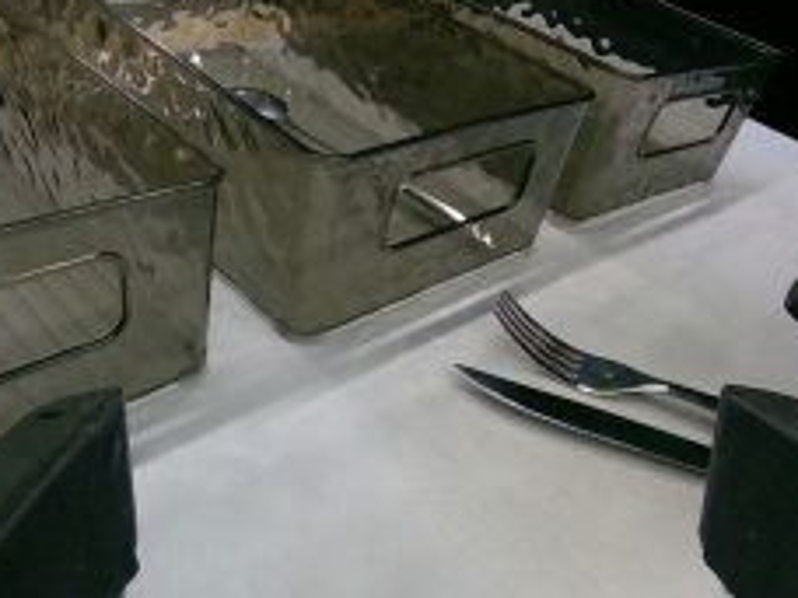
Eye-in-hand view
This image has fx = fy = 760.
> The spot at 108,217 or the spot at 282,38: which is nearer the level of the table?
the spot at 282,38
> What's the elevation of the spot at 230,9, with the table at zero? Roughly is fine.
26 mm
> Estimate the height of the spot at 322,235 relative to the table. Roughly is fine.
47 mm
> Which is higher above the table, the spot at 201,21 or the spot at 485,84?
the spot at 485,84
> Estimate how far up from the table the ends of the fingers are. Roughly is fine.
104 mm
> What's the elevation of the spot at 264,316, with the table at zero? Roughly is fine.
0 mm
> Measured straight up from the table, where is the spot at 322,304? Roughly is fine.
16 mm
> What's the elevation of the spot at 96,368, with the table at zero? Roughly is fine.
22 mm
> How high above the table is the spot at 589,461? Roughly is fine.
0 mm
